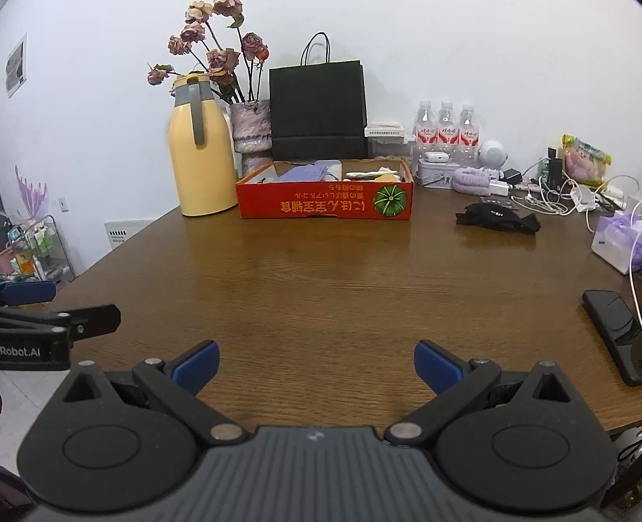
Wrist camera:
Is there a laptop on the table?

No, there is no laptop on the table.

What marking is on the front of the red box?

Yellow writing and a green round design

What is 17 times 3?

51

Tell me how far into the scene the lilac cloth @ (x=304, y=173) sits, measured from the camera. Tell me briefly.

About 62.8 centimetres.

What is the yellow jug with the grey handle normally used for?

It is used for keeping drinks hot or cold and pouring them.

